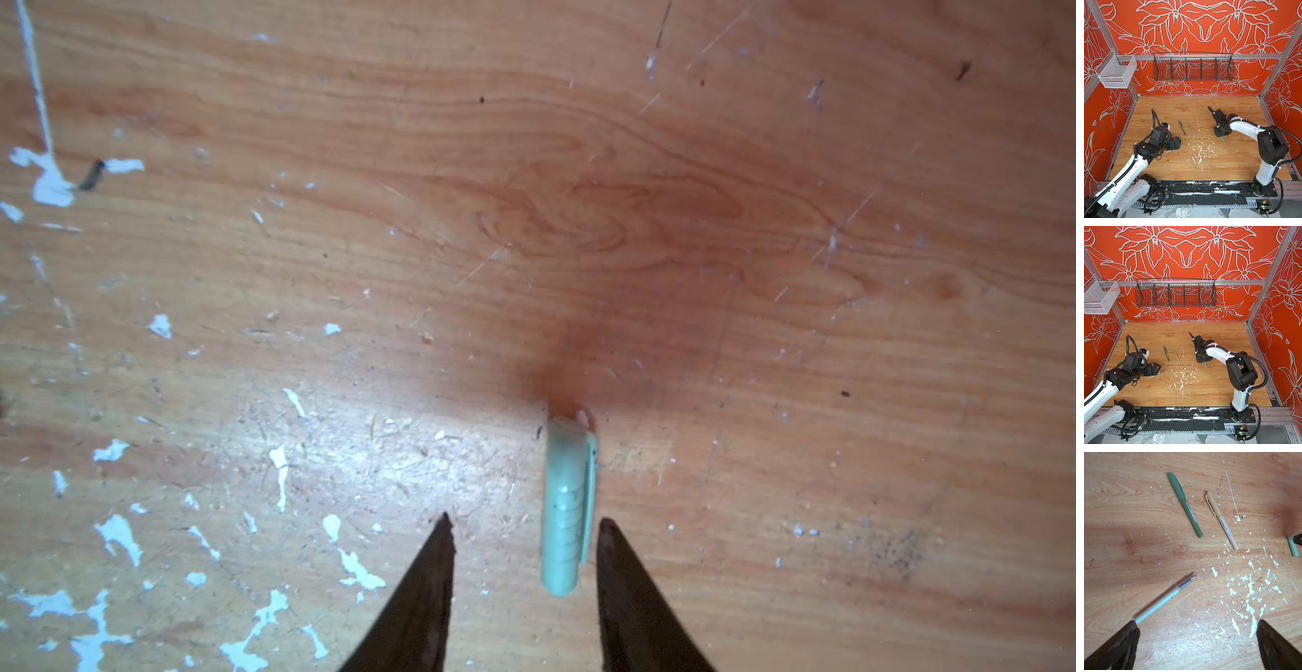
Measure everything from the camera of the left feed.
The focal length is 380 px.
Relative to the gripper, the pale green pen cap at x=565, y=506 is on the right.
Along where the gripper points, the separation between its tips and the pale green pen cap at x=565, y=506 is 0.8 in.
